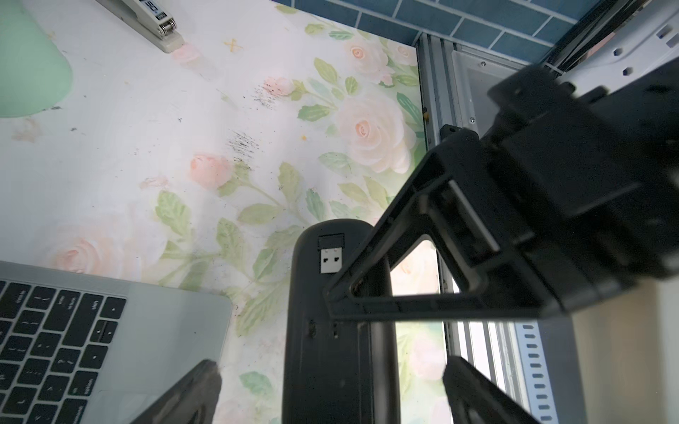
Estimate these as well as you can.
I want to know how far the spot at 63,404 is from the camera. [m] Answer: 0.188 m
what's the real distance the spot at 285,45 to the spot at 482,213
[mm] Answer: 400 mm
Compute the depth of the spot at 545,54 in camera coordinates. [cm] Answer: 44.5 cm
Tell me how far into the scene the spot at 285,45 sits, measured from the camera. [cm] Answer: 36.5 cm
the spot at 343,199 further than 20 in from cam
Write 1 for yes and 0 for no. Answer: 0
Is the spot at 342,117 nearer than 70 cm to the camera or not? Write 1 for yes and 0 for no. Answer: 1
